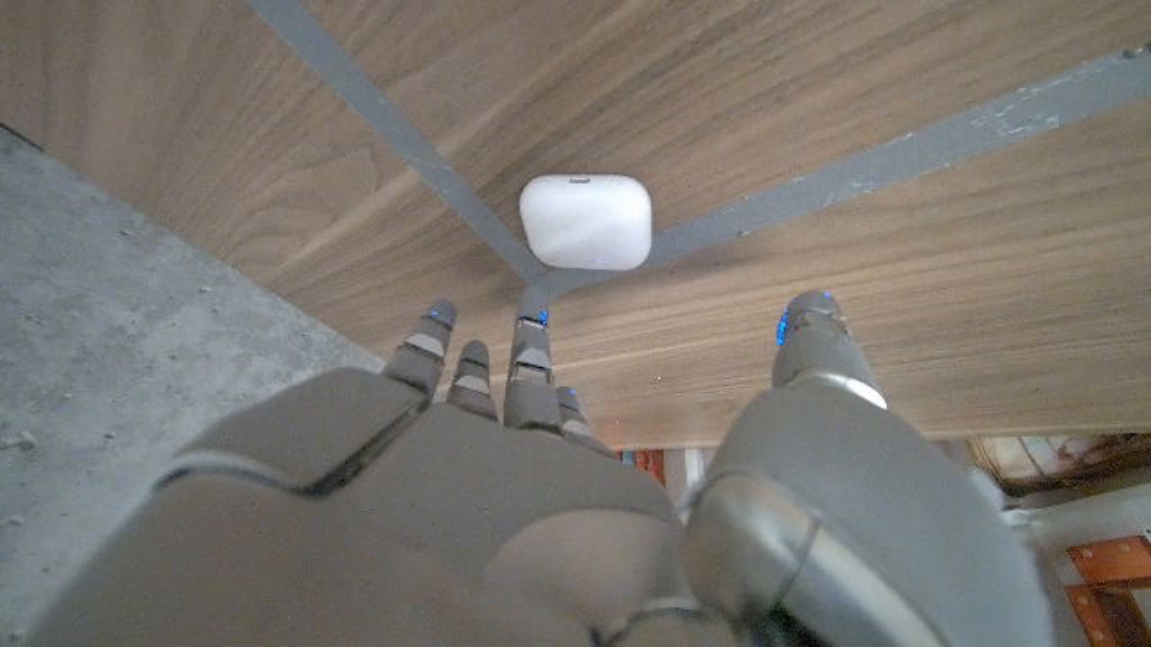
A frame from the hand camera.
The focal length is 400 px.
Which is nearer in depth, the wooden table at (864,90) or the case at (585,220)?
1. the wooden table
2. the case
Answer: 1
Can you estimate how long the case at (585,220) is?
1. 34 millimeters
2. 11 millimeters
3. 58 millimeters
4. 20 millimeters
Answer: 3
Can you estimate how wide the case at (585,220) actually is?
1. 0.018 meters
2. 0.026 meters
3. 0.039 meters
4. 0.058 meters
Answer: 3
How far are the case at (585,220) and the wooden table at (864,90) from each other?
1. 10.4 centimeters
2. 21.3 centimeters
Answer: 1
